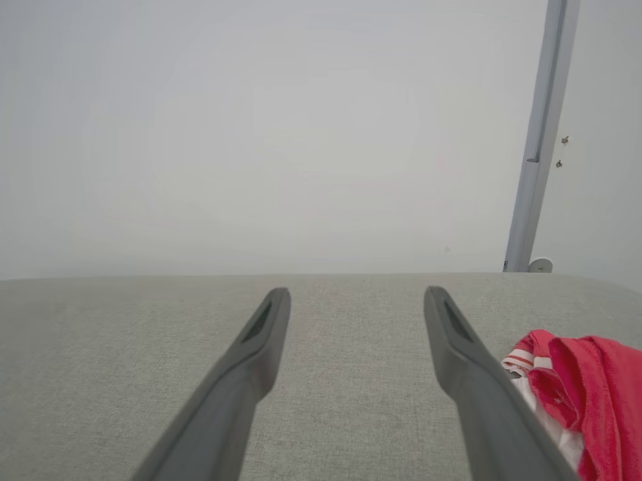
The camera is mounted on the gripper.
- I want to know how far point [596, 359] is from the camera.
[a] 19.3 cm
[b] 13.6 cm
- a
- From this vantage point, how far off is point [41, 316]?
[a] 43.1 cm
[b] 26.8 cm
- a
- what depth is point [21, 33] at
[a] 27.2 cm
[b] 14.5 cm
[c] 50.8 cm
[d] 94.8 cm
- c
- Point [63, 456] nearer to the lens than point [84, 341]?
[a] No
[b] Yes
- b
